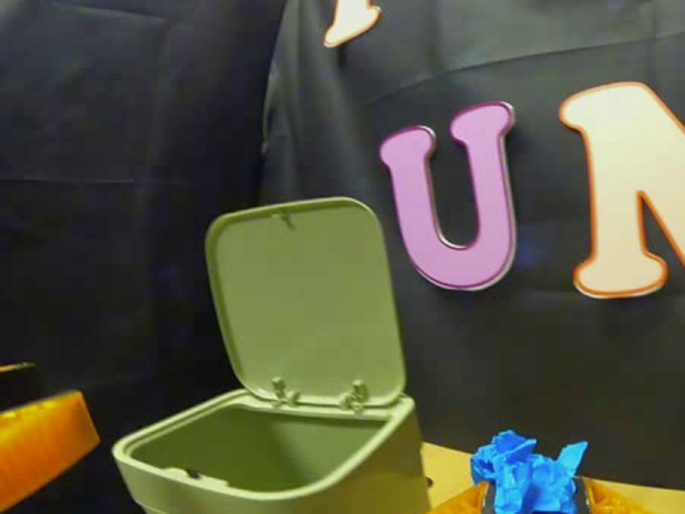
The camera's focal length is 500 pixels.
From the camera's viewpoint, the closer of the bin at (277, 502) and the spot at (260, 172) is the bin at (277, 502).
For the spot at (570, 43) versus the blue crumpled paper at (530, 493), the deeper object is the spot at (570, 43).
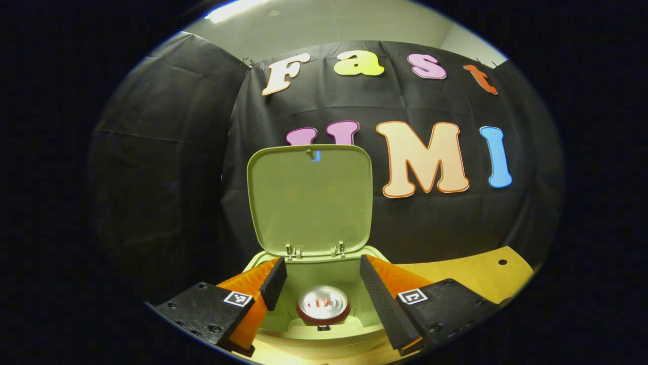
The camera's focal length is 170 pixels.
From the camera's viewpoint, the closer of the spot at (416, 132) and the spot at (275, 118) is the spot at (416, 132).
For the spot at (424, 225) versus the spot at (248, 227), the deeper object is the spot at (248, 227).
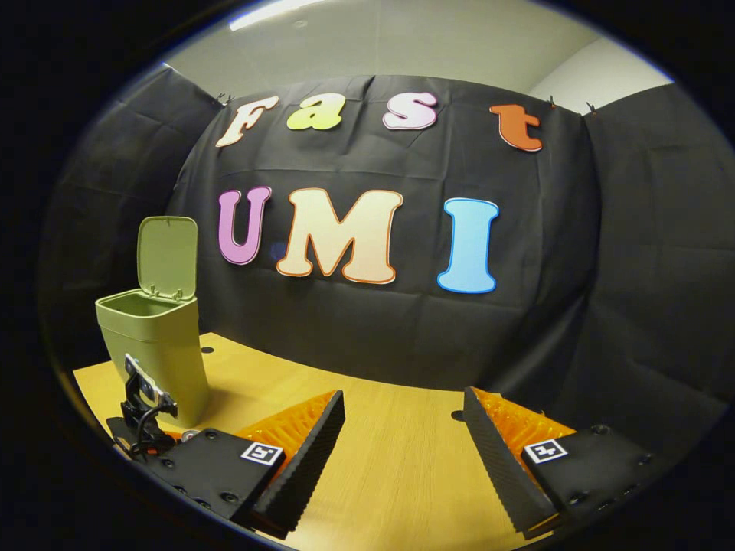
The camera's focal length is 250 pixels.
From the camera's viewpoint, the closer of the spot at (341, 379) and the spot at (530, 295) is the spot at (530, 295).
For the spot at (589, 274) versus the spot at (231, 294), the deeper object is the spot at (231, 294).
